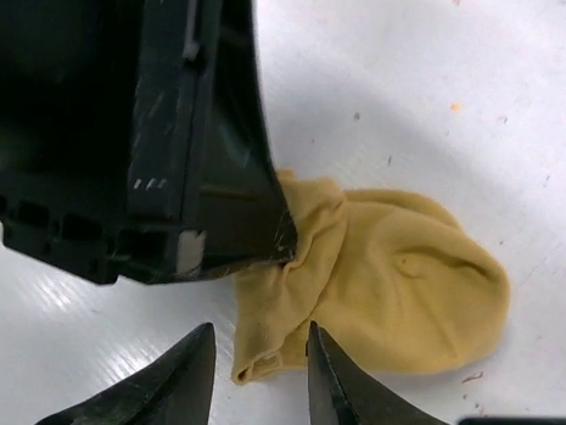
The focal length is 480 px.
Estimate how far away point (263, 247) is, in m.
0.168
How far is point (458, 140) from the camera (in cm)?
20.9
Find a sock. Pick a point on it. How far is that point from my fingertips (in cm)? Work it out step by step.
Where the fingertips would meet: at (259, 338), depth ≈ 14.9 cm
Sock: at (401, 288), depth ≈ 18.7 cm
Ahead = object depth - fingertip depth = 18.7 - 14.9 = 3.8 cm
Right of the fingertips ≈ 5.4 cm
Down from the fingertips ≈ -1.5 cm
Straight-line distance = sqrt(ahead^2 + right^2 + down^2) = sqrt(3.8^2 + 5.4^2 + (-1.5)^2) = 6.8 cm
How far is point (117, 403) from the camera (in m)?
0.087
